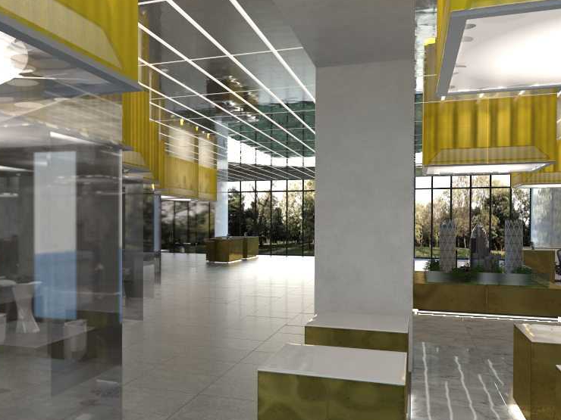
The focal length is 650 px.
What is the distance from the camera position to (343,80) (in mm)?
12330

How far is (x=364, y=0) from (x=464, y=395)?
5.91m

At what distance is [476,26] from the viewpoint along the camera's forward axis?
5884 millimetres

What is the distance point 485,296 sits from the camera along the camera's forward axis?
65.0 feet

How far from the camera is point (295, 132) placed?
81.8 ft

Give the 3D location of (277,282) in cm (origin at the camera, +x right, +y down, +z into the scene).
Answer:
(-16, 309, 2843)

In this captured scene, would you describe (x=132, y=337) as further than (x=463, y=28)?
Yes

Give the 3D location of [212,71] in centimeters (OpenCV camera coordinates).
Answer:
(-148, -307, 1454)

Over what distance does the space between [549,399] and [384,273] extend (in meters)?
3.82

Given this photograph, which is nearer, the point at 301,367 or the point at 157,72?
the point at 301,367

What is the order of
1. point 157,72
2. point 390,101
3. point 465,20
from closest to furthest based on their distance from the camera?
point 465,20 < point 390,101 < point 157,72

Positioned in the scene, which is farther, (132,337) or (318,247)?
(132,337)

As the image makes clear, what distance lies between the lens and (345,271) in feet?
40.2

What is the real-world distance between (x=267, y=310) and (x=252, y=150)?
514 inches

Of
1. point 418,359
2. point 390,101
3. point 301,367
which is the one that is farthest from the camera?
point 418,359

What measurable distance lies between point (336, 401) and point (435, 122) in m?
14.7

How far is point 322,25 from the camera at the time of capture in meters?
9.77

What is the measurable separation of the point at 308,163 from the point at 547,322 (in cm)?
2047

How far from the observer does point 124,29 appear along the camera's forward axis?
5972 millimetres

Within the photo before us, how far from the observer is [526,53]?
694 cm

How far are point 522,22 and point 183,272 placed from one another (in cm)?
2841

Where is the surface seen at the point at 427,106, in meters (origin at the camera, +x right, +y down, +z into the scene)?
(3.88, -2.86, 19.85)

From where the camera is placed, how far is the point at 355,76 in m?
12.3
